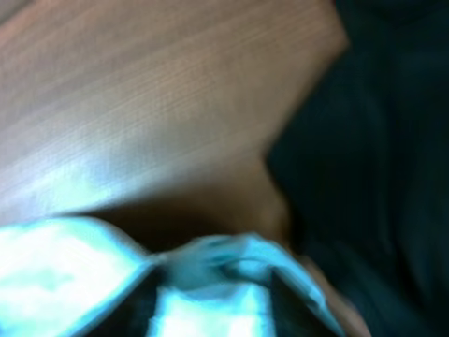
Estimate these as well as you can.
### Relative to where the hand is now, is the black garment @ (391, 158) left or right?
For the black garment @ (391, 158), it's right.

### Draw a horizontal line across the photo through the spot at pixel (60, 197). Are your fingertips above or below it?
The fingertips appear below the spot at pixel (60, 197) in the photo.

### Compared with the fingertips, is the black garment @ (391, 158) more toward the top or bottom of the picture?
The black garment @ (391, 158) is nearer the top of the picture than the fingertips.

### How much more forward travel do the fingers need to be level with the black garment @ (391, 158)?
149 millimetres more.

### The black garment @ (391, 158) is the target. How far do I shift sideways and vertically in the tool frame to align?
Move the gripper 140 millimetres to the right and 21 millimetres down.

